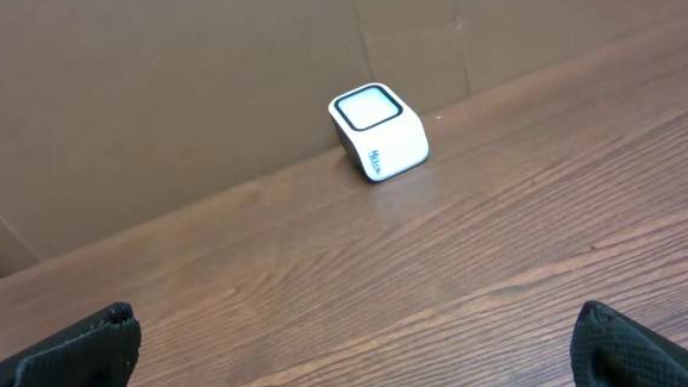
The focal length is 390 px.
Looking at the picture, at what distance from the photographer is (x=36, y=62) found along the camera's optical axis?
0.518m

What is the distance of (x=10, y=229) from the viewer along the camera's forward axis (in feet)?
2.079

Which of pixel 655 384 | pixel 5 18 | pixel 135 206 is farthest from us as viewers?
pixel 135 206

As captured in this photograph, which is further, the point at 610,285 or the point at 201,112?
the point at 201,112

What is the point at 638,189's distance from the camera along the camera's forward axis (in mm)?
345

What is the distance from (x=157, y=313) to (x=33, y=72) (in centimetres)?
40.0

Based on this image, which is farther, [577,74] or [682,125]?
[577,74]

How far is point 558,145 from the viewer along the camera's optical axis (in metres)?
0.441

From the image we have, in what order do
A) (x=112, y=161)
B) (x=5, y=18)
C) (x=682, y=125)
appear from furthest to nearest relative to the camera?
(x=112, y=161) → (x=5, y=18) → (x=682, y=125)

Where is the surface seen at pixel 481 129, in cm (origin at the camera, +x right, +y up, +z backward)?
(18.5, 8.7, -52.8)

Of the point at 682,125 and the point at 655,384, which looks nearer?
the point at 655,384

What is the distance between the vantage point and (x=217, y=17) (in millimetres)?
527

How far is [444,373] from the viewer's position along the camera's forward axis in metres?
0.260

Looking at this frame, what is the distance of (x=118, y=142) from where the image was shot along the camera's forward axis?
590 mm

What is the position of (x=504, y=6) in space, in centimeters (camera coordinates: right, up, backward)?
(24.3, 28.4, -58.8)

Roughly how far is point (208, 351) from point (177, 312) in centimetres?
8.2

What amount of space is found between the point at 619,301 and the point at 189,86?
564 millimetres

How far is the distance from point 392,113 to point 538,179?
188 mm

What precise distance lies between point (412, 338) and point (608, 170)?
258mm

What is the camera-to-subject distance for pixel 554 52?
2.095ft

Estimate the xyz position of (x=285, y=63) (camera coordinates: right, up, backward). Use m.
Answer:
(-0.088, 0.194, -0.572)

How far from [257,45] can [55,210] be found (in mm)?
440

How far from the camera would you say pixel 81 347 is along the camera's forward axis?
0.075 meters
